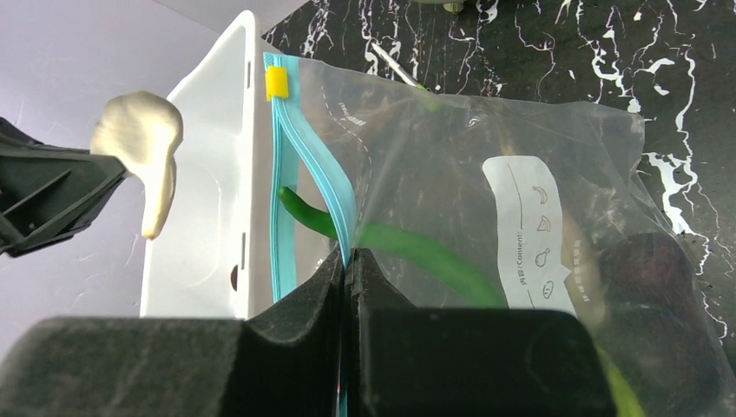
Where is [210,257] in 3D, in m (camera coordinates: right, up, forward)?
(-0.270, -0.077, 0.642)

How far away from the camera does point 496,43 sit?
38.1 cm

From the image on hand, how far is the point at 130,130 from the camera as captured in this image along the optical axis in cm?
24.7

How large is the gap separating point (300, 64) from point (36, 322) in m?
0.645

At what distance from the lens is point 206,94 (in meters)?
0.606

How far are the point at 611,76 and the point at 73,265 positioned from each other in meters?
0.758

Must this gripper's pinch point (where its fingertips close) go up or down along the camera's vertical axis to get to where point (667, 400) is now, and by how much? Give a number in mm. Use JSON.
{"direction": "down", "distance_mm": 112}

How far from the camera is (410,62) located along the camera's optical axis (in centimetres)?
46.0

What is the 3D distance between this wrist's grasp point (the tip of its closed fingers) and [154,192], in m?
0.163

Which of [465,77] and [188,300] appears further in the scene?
[188,300]

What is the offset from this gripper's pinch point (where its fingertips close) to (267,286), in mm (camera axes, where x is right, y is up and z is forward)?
(-96, -59, 240)

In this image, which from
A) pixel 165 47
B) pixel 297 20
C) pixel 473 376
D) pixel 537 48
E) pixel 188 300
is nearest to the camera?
pixel 473 376

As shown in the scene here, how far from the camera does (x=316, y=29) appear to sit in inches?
24.46

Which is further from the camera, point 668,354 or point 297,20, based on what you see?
point 297,20

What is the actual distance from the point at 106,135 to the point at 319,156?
0.179 m

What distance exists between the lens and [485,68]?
1.267 ft

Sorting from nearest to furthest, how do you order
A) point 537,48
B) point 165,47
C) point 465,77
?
point 537,48
point 465,77
point 165,47

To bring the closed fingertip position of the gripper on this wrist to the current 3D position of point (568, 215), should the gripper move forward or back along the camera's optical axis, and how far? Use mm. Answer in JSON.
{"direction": "forward", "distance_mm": 157}

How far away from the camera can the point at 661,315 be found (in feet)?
0.862

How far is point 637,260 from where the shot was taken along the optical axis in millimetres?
278

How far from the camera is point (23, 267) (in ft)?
1.813

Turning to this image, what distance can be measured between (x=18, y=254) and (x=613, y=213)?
42.9 centimetres

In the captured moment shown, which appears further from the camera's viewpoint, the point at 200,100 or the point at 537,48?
the point at 200,100

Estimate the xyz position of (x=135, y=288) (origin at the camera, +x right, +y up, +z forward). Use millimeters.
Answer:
(-411, -135, 659)

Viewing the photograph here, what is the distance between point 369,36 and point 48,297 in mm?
621

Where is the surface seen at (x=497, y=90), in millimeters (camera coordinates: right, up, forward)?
(128, 121, 372)

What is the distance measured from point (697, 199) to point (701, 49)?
10.9 centimetres
